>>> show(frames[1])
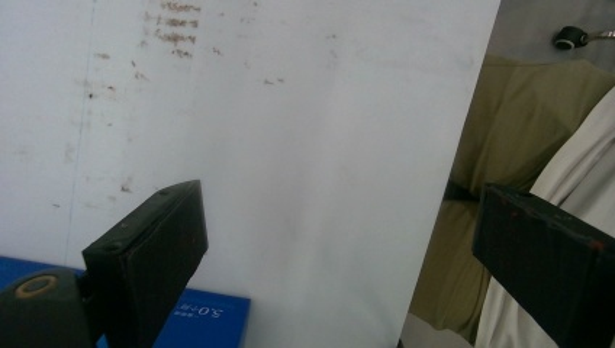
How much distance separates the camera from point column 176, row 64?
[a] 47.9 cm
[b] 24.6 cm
b

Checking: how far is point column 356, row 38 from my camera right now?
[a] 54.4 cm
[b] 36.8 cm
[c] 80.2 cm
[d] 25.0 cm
d

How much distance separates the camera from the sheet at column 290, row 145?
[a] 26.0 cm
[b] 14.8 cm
a

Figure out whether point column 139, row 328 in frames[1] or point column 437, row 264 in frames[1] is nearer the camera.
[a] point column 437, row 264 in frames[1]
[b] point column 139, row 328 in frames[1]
b

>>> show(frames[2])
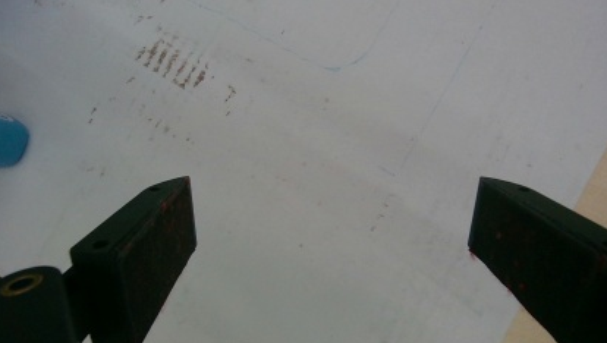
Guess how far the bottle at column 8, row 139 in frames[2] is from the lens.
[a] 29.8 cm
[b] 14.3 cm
a

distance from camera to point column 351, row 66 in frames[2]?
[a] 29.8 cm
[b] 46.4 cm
a

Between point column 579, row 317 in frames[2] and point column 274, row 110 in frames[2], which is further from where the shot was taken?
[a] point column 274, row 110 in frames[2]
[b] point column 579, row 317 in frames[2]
a

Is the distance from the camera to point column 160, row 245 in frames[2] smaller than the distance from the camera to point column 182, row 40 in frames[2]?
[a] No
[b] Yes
b

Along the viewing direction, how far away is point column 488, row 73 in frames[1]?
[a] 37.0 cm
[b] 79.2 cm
a

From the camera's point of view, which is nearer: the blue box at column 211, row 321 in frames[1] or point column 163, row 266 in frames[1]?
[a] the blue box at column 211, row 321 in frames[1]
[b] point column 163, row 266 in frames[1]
b

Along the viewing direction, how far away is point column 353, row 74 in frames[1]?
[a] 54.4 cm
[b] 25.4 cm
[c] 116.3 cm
b

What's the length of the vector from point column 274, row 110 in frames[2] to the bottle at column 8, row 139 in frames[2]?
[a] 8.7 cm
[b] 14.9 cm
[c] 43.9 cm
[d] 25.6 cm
d

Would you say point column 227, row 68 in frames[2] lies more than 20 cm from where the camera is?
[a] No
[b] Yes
b

